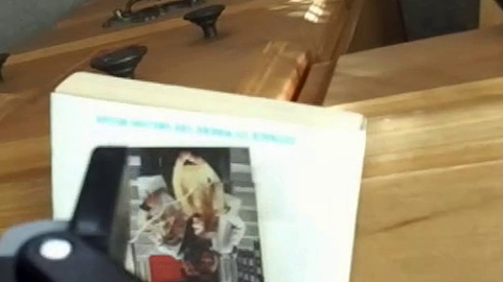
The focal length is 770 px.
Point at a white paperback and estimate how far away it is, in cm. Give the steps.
Location: (307, 203)
Endpoints: (51, 192), (355, 235)
Size in the image = √((355 - 51)² + (235 - 192)²) = 307 px
Actual size ≈ 10.6 cm
Depth = focal length × actual size / size in the image = 770 × 10.6 / 307 = 26.6 cm
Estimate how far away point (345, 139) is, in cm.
24.0
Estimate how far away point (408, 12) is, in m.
0.983
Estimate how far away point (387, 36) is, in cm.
75.3
